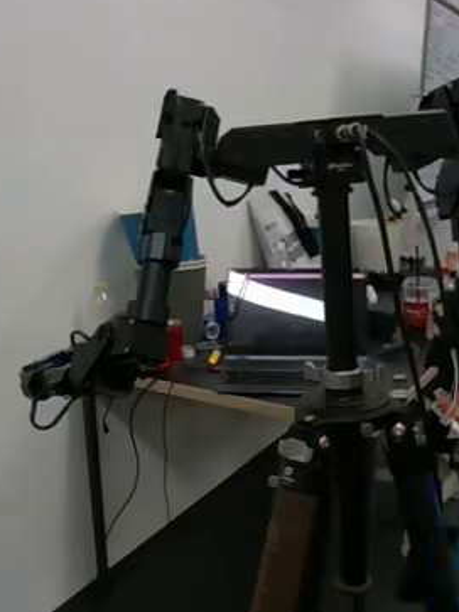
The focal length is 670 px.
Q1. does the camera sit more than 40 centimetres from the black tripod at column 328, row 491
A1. Yep.

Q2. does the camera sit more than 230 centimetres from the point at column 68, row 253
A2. Nope.

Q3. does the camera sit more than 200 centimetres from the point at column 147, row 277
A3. Nope.

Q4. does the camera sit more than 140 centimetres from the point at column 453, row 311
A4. Nope.

